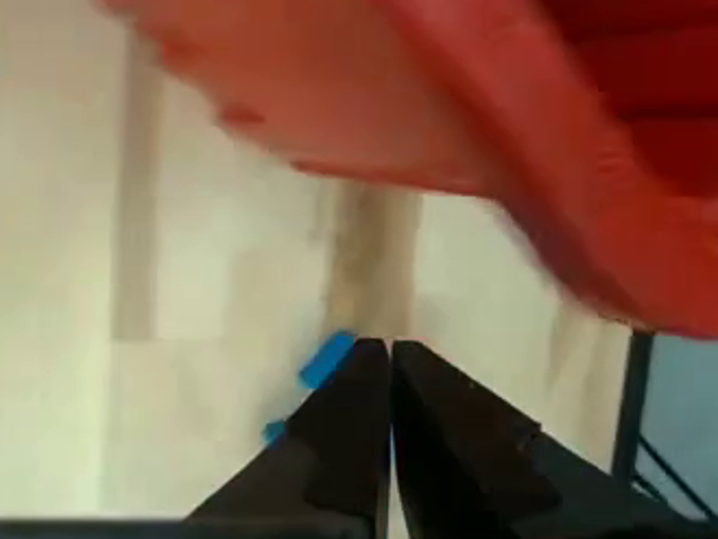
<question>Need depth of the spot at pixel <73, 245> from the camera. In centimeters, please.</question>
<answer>26.2</answer>
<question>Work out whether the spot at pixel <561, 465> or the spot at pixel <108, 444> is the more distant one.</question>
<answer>spot at pixel <108, 444></answer>
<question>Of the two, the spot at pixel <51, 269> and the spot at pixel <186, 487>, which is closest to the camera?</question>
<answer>spot at pixel <51, 269></answer>
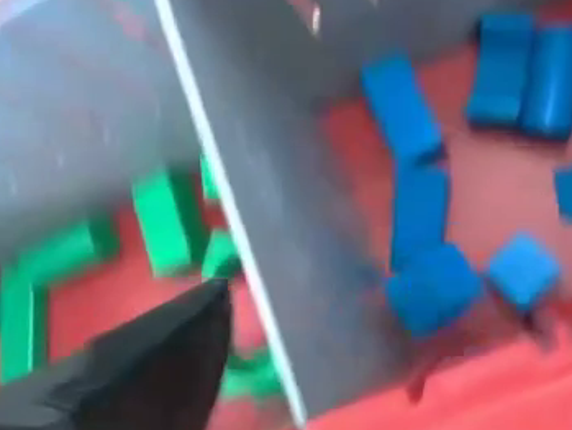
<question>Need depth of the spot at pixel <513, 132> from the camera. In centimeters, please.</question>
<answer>30.3</answer>
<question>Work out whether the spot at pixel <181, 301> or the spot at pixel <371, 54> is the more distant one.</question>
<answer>spot at pixel <371, 54></answer>
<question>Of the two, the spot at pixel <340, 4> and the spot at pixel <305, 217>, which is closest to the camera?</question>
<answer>spot at pixel <305, 217></answer>
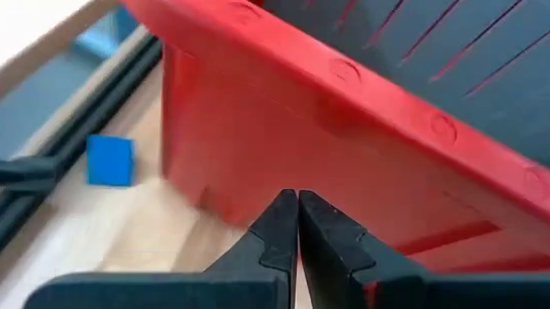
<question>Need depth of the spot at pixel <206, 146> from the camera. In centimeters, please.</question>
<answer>18.1</answer>
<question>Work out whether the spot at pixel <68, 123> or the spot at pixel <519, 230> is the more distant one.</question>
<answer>spot at pixel <68, 123></answer>
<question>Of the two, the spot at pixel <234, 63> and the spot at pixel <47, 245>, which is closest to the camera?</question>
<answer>spot at pixel <234, 63></answer>
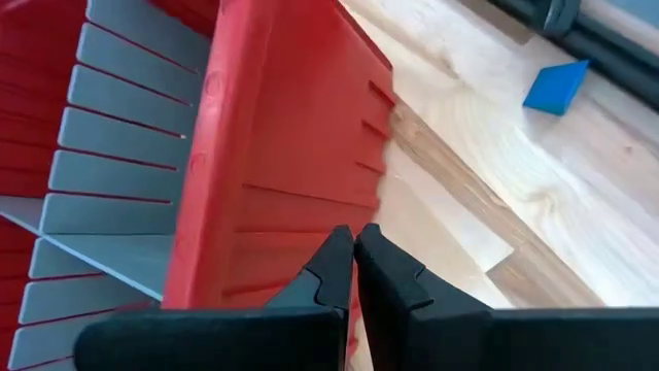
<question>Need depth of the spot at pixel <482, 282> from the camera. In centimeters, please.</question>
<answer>25.4</answer>
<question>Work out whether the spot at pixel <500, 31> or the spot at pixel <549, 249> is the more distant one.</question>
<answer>spot at pixel <500, 31></answer>
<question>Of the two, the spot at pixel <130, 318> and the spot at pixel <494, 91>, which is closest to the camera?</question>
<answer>spot at pixel <130, 318></answer>
